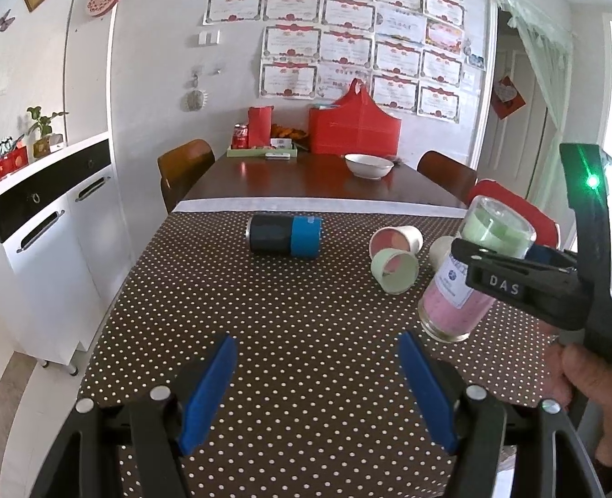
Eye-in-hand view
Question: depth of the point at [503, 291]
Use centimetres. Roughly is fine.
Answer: 15 cm

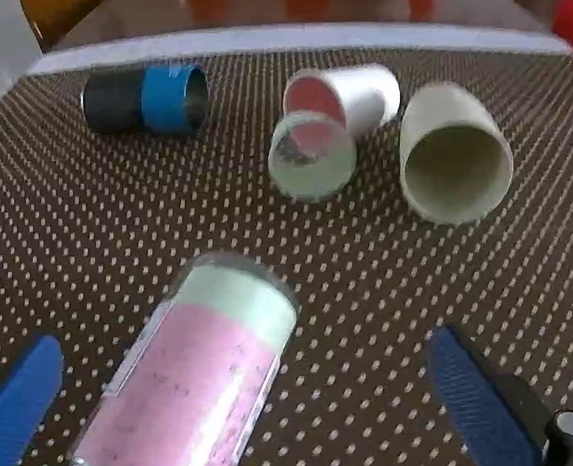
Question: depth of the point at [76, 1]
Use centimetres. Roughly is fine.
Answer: 87 cm

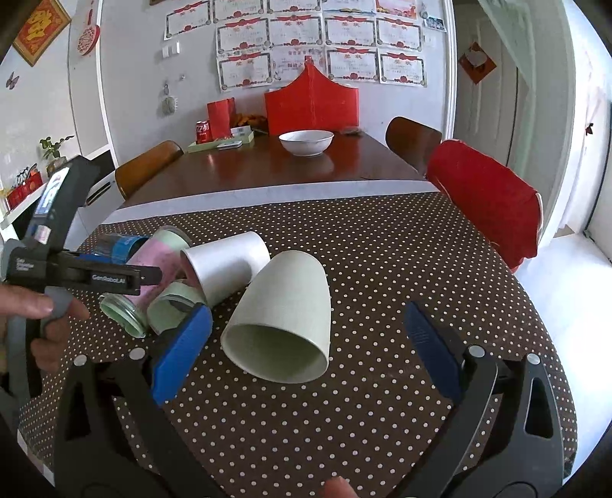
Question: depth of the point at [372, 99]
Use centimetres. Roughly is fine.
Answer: 110 cm

